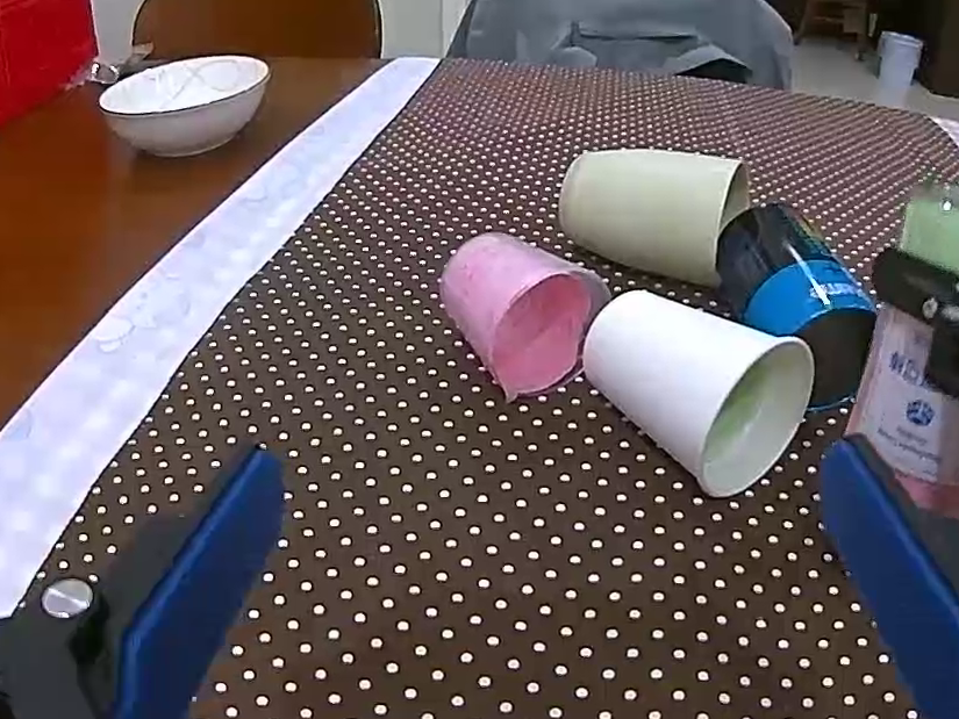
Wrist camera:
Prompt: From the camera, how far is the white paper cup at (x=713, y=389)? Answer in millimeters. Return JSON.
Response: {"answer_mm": 264}

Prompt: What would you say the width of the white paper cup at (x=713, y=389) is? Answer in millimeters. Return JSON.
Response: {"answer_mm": 61}

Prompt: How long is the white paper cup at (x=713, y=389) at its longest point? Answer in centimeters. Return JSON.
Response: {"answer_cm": 10.3}

